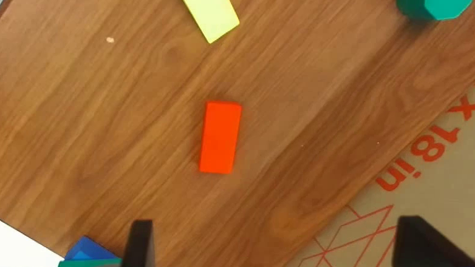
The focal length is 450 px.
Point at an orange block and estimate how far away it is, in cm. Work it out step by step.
Pixel: (223, 111)
Endpoints: (215, 172), (224, 102)
Apparent size = √((224 - 215)² + (172 - 102)²) = 71 px
Actual size ≈ 6.3 cm
Depth = focal length · actual size / apparent size = 450 · 6.3 / 71 = 39.9 cm
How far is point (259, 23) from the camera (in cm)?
35.9
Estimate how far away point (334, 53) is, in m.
0.38
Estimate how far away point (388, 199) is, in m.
0.41
